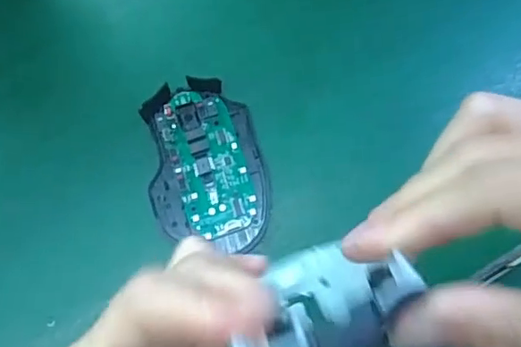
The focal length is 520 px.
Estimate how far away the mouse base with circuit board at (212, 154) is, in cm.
34.1
